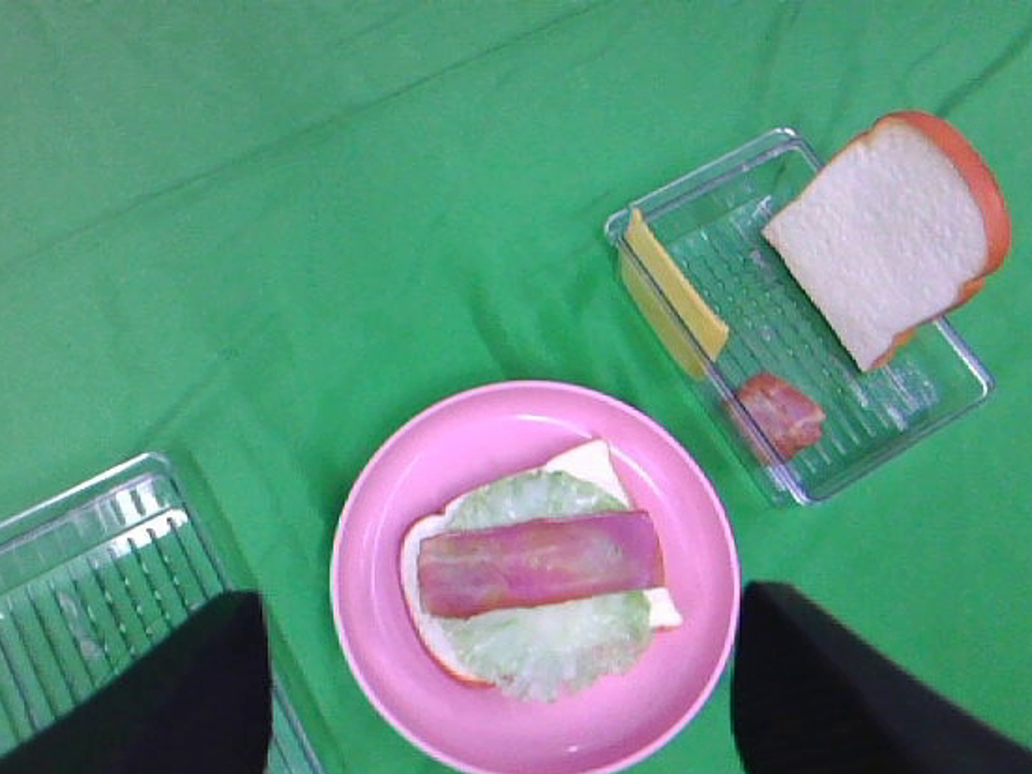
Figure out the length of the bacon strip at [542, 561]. 12.6 centimeters or so.
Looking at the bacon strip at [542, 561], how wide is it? I'd put it at 4.3 centimeters.
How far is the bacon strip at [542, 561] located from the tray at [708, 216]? Estimated: 25.0 centimeters.
